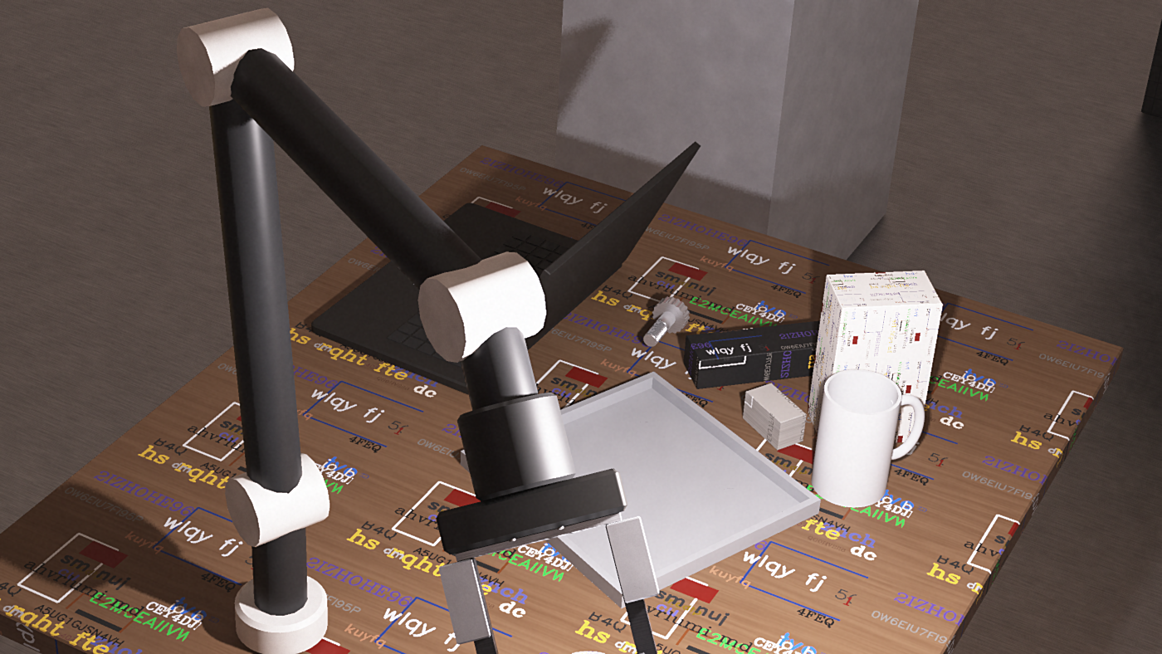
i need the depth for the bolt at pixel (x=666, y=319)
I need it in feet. Around 7.4 feet
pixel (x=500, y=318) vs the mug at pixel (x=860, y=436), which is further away The mug at pixel (x=860, y=436)
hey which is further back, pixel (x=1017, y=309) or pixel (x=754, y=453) Pixel (x=1017, y=309)
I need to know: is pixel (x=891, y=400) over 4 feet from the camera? Yes
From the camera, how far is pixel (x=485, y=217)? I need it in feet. Around 8.0 feet
